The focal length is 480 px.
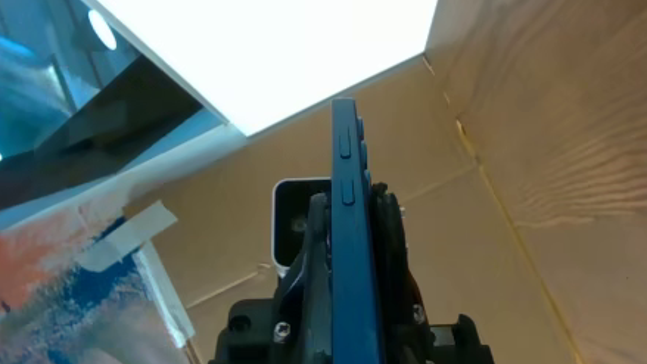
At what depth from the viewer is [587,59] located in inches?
15.72

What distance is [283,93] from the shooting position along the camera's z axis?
799mm

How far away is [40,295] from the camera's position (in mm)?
895

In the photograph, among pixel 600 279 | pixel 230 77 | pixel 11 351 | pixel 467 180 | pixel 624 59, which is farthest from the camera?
pixel 11 351

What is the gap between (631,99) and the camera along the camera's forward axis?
367 mm

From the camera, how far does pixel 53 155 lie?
0.80 metres

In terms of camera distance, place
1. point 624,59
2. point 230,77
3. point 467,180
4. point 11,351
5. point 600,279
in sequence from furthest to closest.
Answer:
point 11,351
point 467,180
point 230,77
point 600,279
point 624,59

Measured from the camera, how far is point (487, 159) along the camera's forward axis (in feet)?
2.53

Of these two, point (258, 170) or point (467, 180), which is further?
point (258, 170)

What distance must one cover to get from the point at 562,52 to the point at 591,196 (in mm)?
161

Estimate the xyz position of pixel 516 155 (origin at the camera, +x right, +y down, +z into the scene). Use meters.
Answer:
(0.265, -0.036, 0.645)

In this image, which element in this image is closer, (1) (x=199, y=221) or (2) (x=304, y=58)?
(2) (x=304, y=58)

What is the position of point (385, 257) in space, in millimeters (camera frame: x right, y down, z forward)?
(14, 17, 106)

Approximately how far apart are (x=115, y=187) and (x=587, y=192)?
79.3 centimetres

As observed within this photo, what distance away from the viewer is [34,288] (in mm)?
899

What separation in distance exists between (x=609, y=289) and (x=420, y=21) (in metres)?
0.45

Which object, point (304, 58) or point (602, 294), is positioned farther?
point (304, 58)

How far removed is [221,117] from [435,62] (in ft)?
1.20

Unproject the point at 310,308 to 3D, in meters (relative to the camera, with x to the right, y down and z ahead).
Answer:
(-0.003, 0.029, 0.107)

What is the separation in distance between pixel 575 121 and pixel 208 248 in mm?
650

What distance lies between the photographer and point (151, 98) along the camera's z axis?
711mm

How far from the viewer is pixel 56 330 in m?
0.88

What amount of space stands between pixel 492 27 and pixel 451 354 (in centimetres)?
46.4
